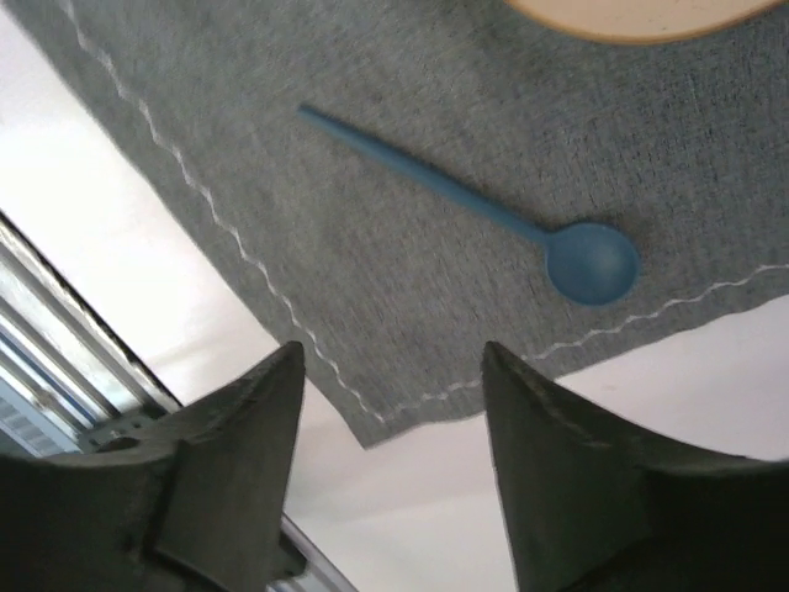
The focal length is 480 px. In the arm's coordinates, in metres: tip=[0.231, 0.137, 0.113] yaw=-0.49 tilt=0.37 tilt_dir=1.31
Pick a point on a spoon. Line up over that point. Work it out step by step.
Spoon: at (593, 264)
Going straight down, the gripper lands at: (410, 221)
Gap right in the image ≈ 0.089 m
Gap up in the image ≈ -0.014 m
Image right, in the arm's axes = (cos(yaw), sin(yaw)) = (cos(-0.49), sin(-0.49)) = (0.882, -0.471)
Image up, in the arm's axes = (-sin(yaw), cos(yaw)) = (0.471, 0.882)
Move = gap right × image right + gap up × image up = 0.089 × (0.882, -0.471) + (-0.014) × (0.471, 0.882) = (0.072, -0.054) m
New position = tip + move = (0.231, 0.137) + (0.072, -0.054) = (0.303, 0.083) m
Distance to move = √(0.072² + (-0.054)²) = 0.090 m
Already lined up (within 0.02 m)? 0.090 ≥ 0.02, so no
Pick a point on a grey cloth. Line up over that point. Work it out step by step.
Grey cloth: at (658, 141)
Going straight down, the gripper lands at: (410, 221)
Gap right in the image ≈ 0.110 m
Gap up in the image ≈ 0.042 m
Image right, in the arm's axes = (cos(yaw), sin(yaw)) = (cos(-0.49), sin(-0.49)) = (0.882, -0.471)
Image up, in the arm's axes = (-sin(yaw), cos(yaw)) = (0.471, 0.882)
Move = gap right × image right + gap up × image up = 0.110 × (0.882, -0.471) + 0.042 × (0.471, 0.882) = (0.117, -0.015) m
New position = tip + move = (0.231, 0.137) + (0.117, -0.015) = (0.348, 0.122) m
Distance to move = √(0.117² + (-0.015)²) = 0.118 m
Already lined up (within 0.02 m)? 0.118 ≥ 0.02, so no
